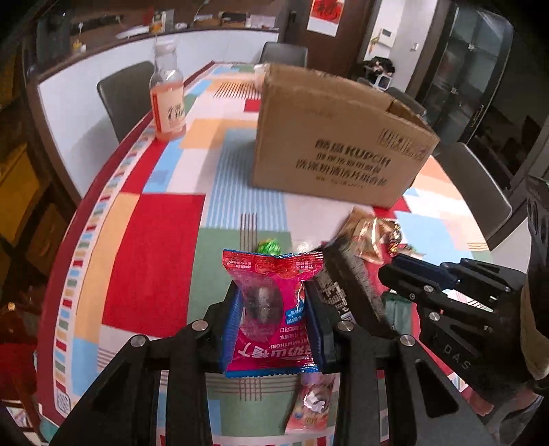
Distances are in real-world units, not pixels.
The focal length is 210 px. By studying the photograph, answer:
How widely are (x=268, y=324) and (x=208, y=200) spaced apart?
20.7 cm

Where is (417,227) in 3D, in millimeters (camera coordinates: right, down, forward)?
(254, -10, 305)

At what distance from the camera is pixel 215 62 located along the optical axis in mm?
849

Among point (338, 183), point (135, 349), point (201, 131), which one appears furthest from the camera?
point (201, 131)

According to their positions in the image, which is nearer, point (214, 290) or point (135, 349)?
point (135, 349)

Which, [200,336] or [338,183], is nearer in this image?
[200,336]

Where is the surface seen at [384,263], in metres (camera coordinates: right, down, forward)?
(0.149, 0.040, 0.252)

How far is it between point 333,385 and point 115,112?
2.978 ft

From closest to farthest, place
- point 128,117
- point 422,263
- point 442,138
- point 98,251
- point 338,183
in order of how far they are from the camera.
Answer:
point 422,263 → point 98,251 → point 338,183 → point 128,117 → point 442,138

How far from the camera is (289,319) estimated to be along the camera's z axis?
3.99 inches

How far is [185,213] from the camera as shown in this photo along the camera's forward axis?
0.822 ft

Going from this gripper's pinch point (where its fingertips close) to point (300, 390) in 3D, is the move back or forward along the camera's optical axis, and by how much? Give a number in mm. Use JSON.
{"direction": "forward", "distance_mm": 23}

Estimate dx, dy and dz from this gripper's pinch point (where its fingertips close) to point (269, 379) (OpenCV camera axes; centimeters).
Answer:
(-0.2, 9.8, 2.9)

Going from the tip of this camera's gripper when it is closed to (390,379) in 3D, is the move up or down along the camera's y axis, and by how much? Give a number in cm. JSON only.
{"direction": "down", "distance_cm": 1.9}

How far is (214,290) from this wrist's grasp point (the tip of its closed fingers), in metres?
0.095

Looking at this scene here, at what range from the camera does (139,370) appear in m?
0.049

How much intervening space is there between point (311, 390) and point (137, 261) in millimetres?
223

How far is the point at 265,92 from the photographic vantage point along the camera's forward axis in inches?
7.01

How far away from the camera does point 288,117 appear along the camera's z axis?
0.647 feet

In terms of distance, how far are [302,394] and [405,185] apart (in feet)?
0.978

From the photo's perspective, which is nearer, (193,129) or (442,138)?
(193,129)

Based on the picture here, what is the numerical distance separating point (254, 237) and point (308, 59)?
253.6 centimetres

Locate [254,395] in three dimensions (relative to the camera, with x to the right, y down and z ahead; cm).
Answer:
(-1.6, 14.5, 14.9)

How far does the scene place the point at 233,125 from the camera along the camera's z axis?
395 mm

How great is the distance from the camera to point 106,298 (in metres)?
0.169

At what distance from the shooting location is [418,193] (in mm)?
370

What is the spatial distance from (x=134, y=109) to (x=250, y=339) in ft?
2.907
